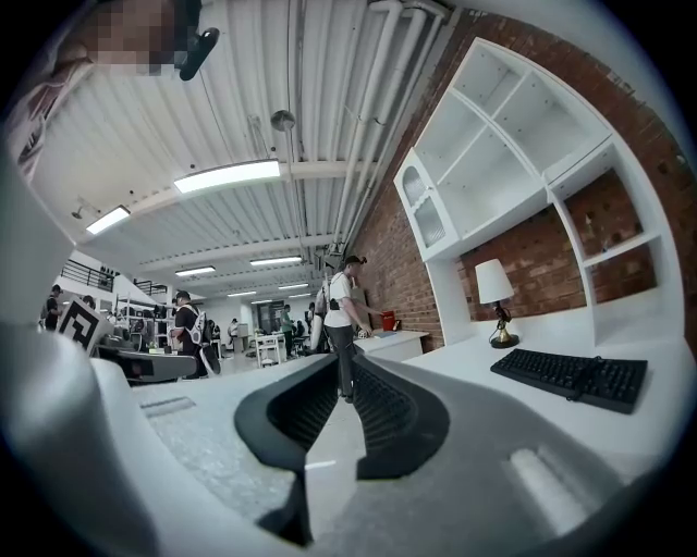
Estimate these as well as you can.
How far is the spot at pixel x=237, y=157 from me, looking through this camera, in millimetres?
1474 millimetres
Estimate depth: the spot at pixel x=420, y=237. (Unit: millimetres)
916 millimetres
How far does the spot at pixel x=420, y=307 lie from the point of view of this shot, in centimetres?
149.6 centimetres
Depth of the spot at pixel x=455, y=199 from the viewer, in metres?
0.708 metres
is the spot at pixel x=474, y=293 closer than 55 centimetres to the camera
no
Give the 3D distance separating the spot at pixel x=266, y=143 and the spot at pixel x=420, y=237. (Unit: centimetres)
186.2 centimetres
